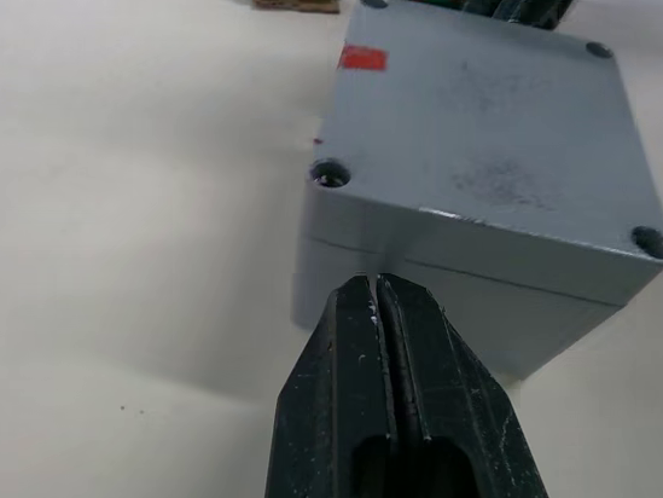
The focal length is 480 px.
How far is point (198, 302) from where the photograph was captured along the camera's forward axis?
0.115 metres

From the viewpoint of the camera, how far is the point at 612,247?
0.079 meters

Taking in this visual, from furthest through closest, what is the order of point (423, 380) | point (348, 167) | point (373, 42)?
point (373, 42), point (348, 167), point (423, 380)

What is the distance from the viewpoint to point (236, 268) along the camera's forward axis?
0.400 feet

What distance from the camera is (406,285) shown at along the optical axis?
9.0cm

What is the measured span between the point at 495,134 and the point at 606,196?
0.078 feet

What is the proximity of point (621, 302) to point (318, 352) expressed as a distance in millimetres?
59

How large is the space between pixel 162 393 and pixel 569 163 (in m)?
0.097

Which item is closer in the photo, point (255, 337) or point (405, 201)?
point (405, 201)

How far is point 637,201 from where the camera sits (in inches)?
3.45

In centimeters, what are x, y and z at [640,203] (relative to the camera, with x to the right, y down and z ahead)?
(5.7, -0.8, 8.7)

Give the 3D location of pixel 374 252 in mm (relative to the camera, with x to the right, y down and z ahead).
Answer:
(8, 1, 90)

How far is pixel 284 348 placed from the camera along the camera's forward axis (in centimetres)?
11.1

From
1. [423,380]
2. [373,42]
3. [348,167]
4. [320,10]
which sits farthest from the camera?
[320,10]

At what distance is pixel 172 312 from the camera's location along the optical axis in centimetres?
11.3

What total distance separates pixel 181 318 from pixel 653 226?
3.93 inches

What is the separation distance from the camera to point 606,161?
3.71 inches

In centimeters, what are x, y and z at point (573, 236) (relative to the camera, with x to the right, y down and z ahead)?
(4.0, -0.2, 7.9)

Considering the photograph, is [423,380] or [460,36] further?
[460,36]

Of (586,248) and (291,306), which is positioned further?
(291,306)

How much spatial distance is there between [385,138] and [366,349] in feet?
0.134

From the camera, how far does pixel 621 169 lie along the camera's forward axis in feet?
0.305

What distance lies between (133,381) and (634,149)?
0.118 meters
